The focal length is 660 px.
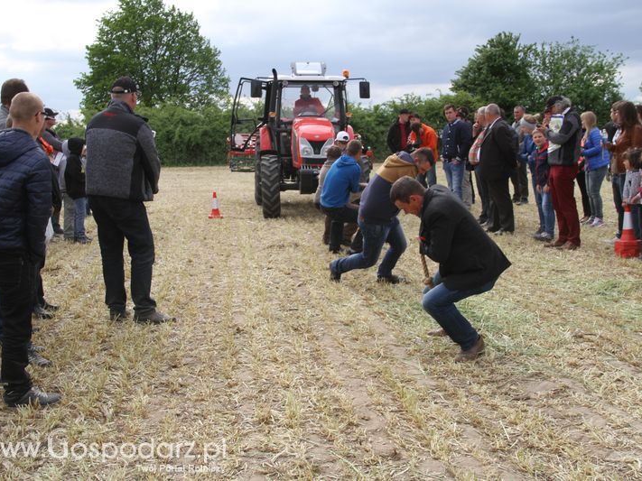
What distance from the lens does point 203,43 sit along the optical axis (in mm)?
51483

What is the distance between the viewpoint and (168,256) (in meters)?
8.99

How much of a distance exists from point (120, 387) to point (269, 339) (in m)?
1.36

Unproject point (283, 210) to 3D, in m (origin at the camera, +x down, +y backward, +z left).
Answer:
(-0.62, -13.73, 0.77)

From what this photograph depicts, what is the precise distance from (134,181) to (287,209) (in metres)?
8.24

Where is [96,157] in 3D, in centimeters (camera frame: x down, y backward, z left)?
(-70, -557, 190)

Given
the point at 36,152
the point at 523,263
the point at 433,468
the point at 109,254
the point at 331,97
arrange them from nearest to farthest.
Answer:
the point at 433,468
the point at 36,152
the point at 109,254
the point at 523,263
the point at 331,97

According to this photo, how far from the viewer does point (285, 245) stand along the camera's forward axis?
9.67m

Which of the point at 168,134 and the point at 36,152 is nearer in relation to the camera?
the point at 36,152

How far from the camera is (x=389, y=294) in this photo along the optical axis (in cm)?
693

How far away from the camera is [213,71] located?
51698 mm

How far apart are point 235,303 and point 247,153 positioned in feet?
31.0

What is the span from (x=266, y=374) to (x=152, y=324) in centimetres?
159

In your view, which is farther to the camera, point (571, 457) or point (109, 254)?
point (109, 254)

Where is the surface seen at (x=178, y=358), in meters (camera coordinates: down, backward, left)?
(0.91, -5.03, 1.09)

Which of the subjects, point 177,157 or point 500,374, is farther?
point 177,157

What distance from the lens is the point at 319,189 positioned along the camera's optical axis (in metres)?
8.98

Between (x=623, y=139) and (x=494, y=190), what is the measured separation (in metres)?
1.99

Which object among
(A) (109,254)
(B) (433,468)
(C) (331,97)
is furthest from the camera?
(C) (331,97)

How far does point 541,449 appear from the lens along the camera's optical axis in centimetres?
358

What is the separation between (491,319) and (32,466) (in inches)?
156

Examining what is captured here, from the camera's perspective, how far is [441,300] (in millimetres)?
4918

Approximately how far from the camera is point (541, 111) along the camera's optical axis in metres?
40.3
